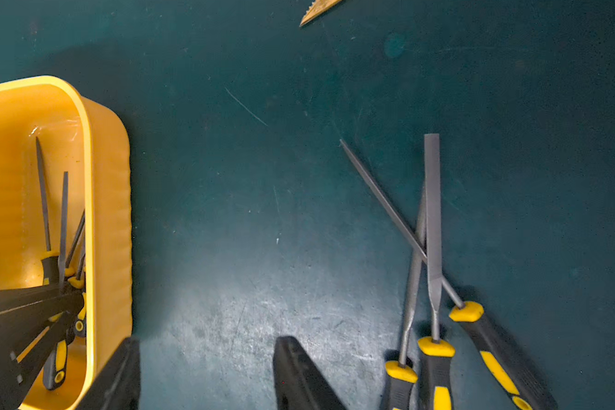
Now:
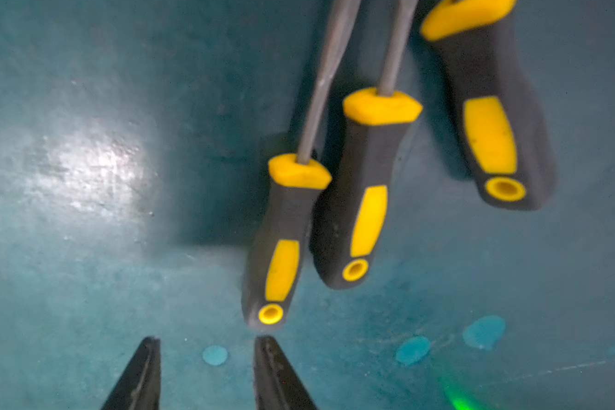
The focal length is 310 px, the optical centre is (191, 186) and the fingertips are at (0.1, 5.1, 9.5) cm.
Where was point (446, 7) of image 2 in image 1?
[453, 310]
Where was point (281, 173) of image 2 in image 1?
[390, 369]
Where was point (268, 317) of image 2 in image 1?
out of view
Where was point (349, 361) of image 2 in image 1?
out of view
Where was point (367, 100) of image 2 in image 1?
[428, 343]
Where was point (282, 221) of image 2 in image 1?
[393, 397]
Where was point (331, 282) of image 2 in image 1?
out of view
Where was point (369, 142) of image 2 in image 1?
[431, 363]
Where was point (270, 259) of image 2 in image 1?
out of view
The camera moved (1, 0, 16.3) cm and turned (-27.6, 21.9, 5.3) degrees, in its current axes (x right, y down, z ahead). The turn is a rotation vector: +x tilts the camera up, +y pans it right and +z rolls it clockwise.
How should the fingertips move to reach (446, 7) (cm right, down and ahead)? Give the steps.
In image 1: (453, 310)
Lens distortion: small
With the camera's turn undone = (453, 310) rotated by (27.6, -21.9, -5.3) degrees = (288, 131)
Shift in x = 288 − 446 = -158 px
Pixels from centre = 288 − 191 = 97 px
Depth = (focal length × move right − pixels from centre × move ahead) / shift = (310 × 1 − 97 × 16.3) / (-158) = (310 − 1581.1) / (-158) = -1271.1 / (-158) = 8.0 cm
Right of the camera ≈ 6.6 cm
Down from the camera ≈ -4.3 cm
Offset = (right, down, depth) − fingertips = (6.6, -4.3, 8.0) − (0.1, 5.1, 9.5) = (6.5, -9.4, -1.5) cm
If I closed now, would that point be between the fingertips? no
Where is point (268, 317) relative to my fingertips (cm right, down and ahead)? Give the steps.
In image 1: out of view, so can't triangulate
Depth ≈ 10.7 cm
Right of the camera ≈ 2.7 cm
Down from the camera ≈ 4.2 cm
Offset = (right, down, depth) − fingertips = (2.7, 4.2, 10.7) − (0.1, 5.1, 9.5) = (2.6, -0.9, 1.2) cm
If I closed now, would that point be between the fingertips? maybe
